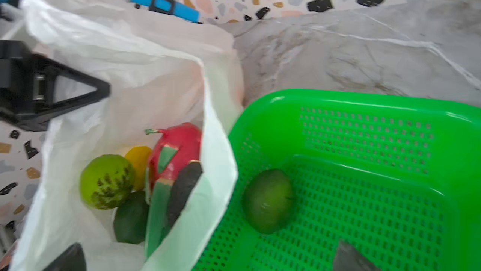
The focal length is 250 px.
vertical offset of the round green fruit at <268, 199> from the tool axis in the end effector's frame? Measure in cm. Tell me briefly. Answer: Go 12.9 centimeters down.
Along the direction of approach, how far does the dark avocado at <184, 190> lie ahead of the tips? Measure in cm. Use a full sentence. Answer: The forward distance from the fingertips along the approach axis to the dark avocado at <184, 190> is 17.5 centimeters.
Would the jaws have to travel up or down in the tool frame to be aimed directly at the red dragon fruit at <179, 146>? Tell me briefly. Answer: It's down in the gripper's frame.
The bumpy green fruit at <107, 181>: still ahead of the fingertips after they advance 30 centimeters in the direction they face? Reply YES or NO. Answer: NO
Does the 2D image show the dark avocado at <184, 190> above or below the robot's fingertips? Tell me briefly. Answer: The dark avocado at <184, 190> appears above the robot's fingertips in the 2D image.
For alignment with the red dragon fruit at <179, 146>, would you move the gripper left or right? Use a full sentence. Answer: The lateral correction needed for the red dragon fruit at <179, 146> is to the left.
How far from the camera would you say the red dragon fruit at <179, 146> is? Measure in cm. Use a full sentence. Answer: The depth of the red dragon fruit at <179, 146> is 37.2 centimeters.
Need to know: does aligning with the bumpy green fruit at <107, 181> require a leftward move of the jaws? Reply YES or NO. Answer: YES
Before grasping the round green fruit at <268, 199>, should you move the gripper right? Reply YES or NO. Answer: YES
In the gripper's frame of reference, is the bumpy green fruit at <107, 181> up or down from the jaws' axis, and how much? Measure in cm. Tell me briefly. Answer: The gripper should go 14.7 centimeters down.
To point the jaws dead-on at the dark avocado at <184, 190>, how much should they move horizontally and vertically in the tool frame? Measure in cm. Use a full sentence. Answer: Move the gripper 2.8 centimeters to the left and 13.1 centimeters down.
